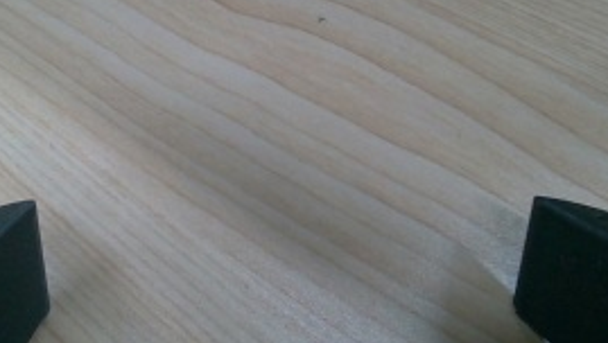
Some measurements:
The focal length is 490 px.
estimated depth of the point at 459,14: 0.177 m.
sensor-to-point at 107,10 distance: 0.164 m.
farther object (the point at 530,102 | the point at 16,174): The point at 530,102.
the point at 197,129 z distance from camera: 0.145 m.
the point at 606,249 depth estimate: 0.082 m.
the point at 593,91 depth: 0.166 m.
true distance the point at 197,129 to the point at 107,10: 0.060 m.
